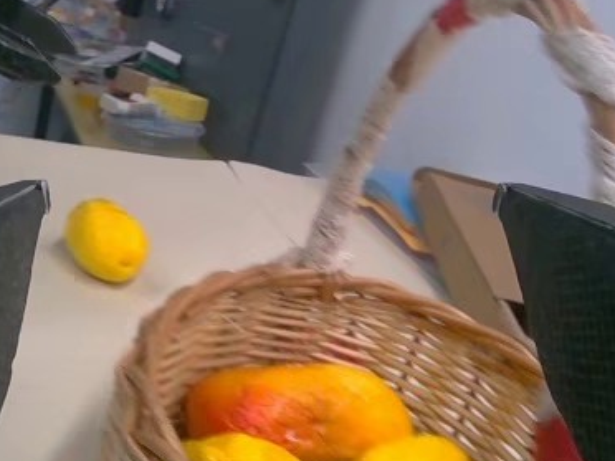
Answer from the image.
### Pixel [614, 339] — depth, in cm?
7.9

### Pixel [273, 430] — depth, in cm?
29.9

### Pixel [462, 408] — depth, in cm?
33.7

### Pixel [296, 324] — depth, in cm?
33.6

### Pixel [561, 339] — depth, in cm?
9.0

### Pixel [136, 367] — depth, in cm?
22.5

